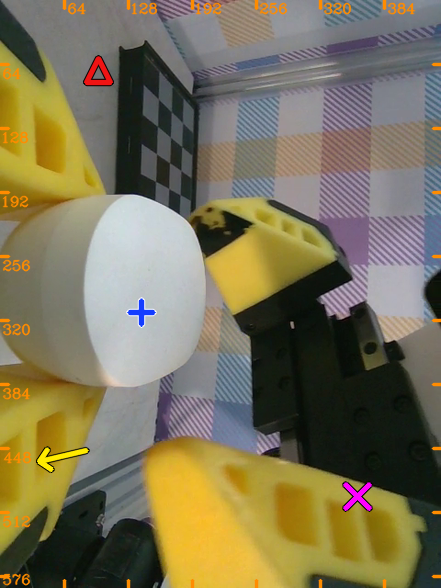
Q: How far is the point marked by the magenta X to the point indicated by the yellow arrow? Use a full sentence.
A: The segment joining the point marked by the magenta X and the point indicated by the yellow arrow has a length of 6.9 centimetres.
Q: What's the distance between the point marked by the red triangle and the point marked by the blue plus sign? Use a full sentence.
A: The direct distance between the point marked by the red triangle and the point marked by the blue plus sign works out to 49.9 centimetres.
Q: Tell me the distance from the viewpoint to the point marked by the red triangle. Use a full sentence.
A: The point marked by the red triangle sits 45.5 centimetres from the camera.
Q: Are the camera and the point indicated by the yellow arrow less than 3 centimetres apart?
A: no
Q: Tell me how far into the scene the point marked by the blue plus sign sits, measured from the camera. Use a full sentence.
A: The camera depth at the point marked by the blue plus sign is 6.9 centimetres.
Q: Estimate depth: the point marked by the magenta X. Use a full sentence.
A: The distance from the camera to the point marked by the magenta X is 8.2 centimetres.
